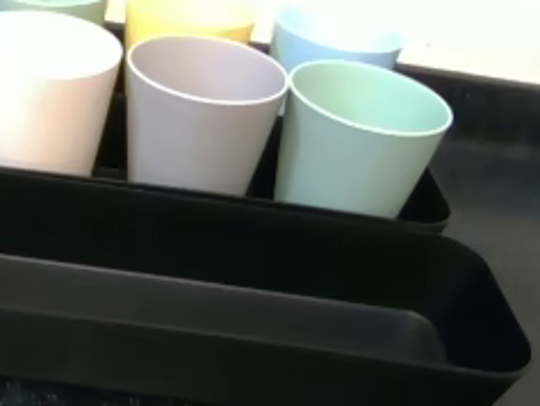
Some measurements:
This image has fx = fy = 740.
Find the distance between point (160, 172) and the camera. Report lengths in cm. approximately 34.4 centimeters
Distance of point (128, 167) from the lens, in cm? approximately 36.1 centimeters
Which of the two, point (96, 197) or point (525, 277), is further from the camera? point (525, 277)
Estimate the distance from the camera to point (115, 238). Report lengths in cm. approximately 33.2 centimeters
